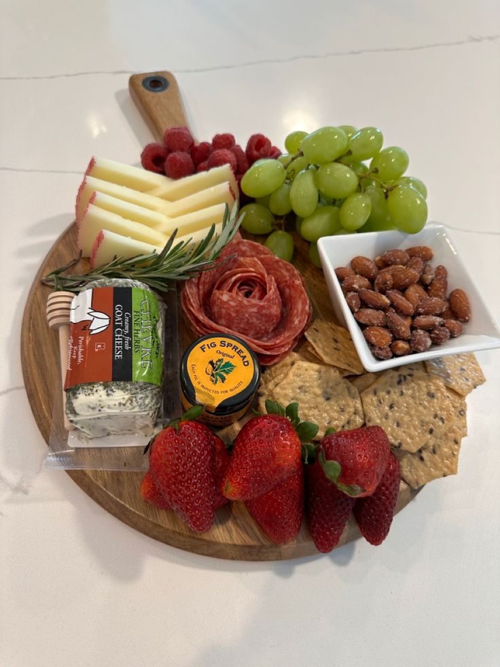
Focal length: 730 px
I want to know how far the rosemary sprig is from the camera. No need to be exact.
I'd say 48 cm.

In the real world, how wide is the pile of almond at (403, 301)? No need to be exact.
It measures about 8 cm.

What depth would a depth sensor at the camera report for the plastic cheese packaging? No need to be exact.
Its depth is about 42 cm.

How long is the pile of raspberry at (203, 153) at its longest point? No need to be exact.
That's around 10 cm.

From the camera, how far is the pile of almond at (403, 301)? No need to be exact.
It's roughly 46 cm from the lens.

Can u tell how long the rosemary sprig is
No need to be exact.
13 cm.

